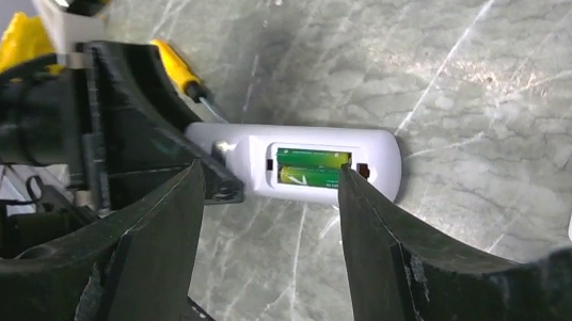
Given the gripper's current pointing direction, how far ahead of the fingertips is the green battery seen at (301,158)?
a. 5.8cm
b. 11.2cm
a.

teleop check: sideways distance from claw to the green battery seen at (301,158) in cm?
1.5cm to the right

